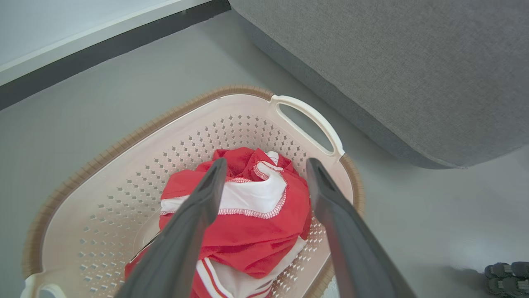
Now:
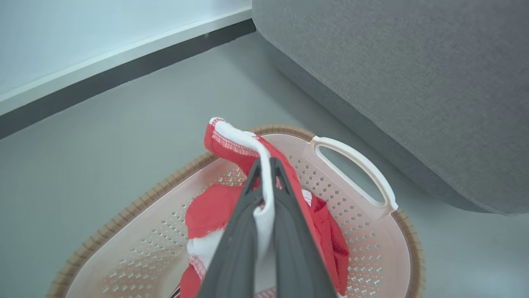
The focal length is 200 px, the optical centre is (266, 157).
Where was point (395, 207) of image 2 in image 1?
[341, 153]
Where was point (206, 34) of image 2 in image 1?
[184, 11]
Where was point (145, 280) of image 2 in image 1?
[127, 231]
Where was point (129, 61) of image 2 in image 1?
[109, 39]
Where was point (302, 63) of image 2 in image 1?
[271, 34]
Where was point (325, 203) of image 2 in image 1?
[290, 161]
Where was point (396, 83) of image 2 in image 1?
[350, 46]
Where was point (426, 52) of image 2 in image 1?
[372, 12]
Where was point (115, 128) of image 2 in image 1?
[97, 103]
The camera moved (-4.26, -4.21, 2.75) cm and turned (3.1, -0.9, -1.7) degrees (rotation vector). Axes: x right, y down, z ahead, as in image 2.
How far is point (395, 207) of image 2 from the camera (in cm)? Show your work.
Same point in image 1: (341, 153)
Lens distortion: small
With the camera's turn undone = (341, 153) rotated by (-3.1, 0.9, 1.7) degrees = (345, 166)
Disparity in x = 345 - 395 = -50 px
Pixels from centre = 345 - 266 = 79 px
Depth = (focal length × move right - pixels from centre × move ahead) / disparity = (200 × (-4.26) - 79 × 2.75) / (-50) = (-852 - 217.25) / (-50) = -1069.25 / (-50) = 21.4 cm
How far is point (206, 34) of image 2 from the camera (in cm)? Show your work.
Same point in image 1: (184, 11)
Lens distortion: too large to triangulate
Estimated depth ≈ 46.1 cm
